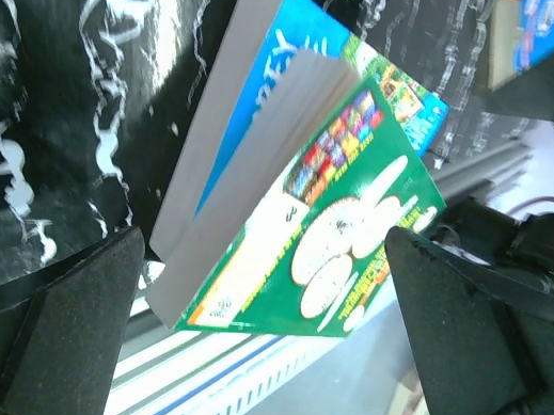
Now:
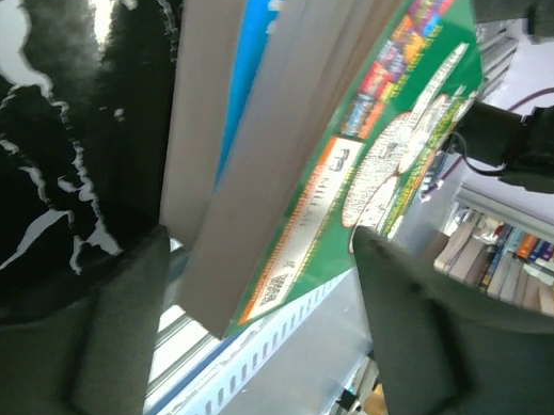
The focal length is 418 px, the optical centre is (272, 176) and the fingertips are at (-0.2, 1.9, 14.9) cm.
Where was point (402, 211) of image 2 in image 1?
[363, 302]
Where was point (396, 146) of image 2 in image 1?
[346, 226]
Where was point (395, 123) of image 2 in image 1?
[343, 203]
